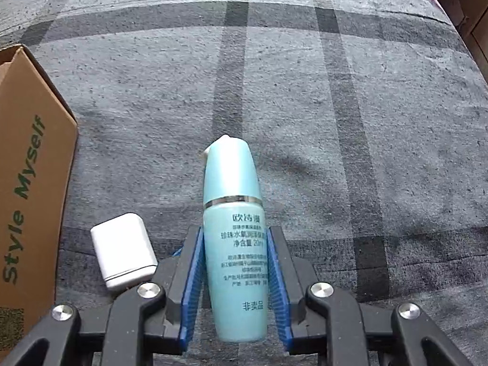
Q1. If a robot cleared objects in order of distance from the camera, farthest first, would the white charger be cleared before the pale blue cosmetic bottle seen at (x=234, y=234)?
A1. yes

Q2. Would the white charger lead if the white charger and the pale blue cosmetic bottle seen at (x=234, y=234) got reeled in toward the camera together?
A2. no

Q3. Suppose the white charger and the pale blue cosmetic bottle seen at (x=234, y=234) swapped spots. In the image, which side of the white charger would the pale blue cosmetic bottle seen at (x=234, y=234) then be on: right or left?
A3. left

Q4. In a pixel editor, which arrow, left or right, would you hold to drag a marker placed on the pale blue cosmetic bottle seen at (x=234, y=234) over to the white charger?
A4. left

